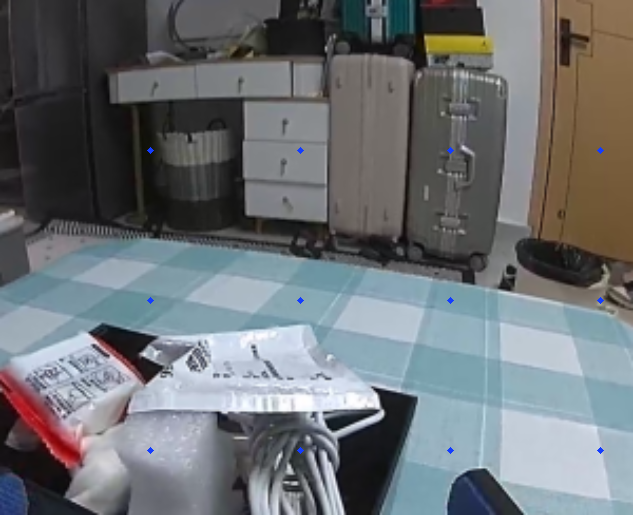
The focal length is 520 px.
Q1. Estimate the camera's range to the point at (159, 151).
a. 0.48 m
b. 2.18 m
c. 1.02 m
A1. b

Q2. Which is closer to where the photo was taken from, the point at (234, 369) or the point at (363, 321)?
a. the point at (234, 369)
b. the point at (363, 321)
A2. a

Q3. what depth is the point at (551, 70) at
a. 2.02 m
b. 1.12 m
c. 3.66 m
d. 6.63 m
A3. a

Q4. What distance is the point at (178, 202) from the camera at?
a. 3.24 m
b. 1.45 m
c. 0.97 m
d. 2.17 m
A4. d

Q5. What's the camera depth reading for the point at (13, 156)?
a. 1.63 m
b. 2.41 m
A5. b

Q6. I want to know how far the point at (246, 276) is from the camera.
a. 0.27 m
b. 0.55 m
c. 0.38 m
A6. b

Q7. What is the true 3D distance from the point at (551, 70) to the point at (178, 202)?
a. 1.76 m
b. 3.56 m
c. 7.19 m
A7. a

